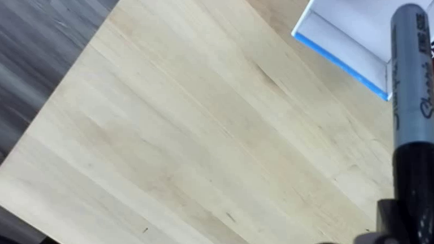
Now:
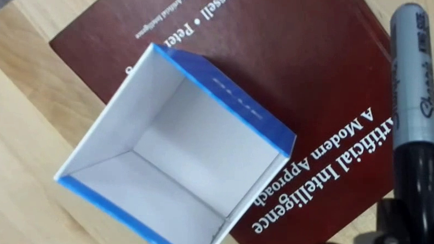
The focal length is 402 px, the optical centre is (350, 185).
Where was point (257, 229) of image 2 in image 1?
hidden
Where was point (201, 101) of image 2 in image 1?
out of view
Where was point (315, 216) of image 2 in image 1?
out of view
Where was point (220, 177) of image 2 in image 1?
[381, 29]
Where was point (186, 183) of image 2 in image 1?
[354, 36]
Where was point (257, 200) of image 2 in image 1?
hidden
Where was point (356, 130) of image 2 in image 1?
out of view
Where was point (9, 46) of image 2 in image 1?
out of view
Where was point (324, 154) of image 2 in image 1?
out of view
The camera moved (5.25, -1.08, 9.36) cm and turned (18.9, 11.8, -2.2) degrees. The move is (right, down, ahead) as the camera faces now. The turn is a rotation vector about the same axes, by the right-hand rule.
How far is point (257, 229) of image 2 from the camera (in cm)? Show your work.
In image 1: hidden, so can't triangulate
Estimated depth ≈ 33.0 cm
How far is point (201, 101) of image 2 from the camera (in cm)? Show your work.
In image 1: out of view, so can't triangulate
Estimated depth ≈ 30.1 cm
